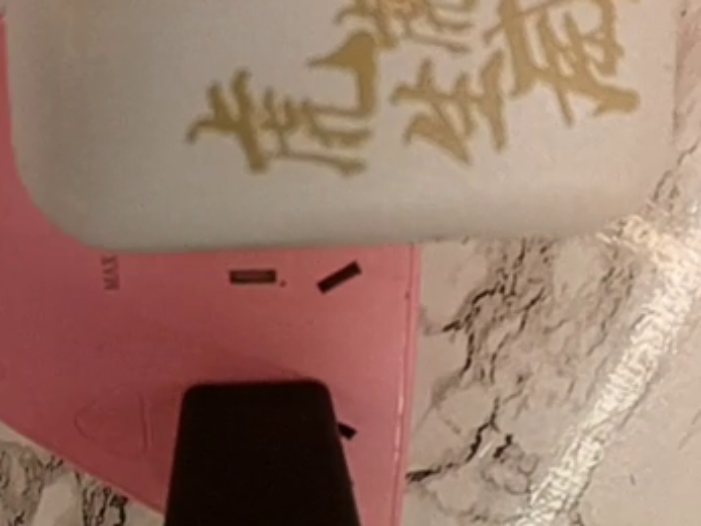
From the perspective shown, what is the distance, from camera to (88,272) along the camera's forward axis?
106 millimetres

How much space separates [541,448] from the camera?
0.16m

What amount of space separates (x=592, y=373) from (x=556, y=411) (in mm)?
12

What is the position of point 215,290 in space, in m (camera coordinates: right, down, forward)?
(-0.022, 0.005, 0.110)

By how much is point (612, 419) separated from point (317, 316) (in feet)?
0.28

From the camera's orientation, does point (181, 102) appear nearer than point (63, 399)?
Yes

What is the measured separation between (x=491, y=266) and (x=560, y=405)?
3.9 centimetres

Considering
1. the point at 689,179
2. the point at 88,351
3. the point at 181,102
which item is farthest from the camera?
the point at 689,179

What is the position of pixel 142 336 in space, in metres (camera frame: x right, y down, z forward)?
(-0.035, 0.013, 0.111)

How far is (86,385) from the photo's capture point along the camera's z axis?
0.11 meters

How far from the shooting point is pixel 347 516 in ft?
0.28

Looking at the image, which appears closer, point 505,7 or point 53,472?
point 505,7

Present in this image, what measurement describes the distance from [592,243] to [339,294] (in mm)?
64

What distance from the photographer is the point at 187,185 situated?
4.8 cm

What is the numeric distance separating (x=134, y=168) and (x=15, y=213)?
0.07m

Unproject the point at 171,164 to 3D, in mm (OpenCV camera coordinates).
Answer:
(-13, -7, 47)

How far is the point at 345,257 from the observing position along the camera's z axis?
0.370 ft

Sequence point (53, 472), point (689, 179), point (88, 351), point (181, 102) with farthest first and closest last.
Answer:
point (53, 472) > point (689, 179) > point (88, 351) > point (181, 102)

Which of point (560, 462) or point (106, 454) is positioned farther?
point (560, 462)

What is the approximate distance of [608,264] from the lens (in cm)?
14.6

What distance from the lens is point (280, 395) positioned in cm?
11.2

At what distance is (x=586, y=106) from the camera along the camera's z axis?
5.0 cm

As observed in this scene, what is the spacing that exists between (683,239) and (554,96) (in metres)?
0.11
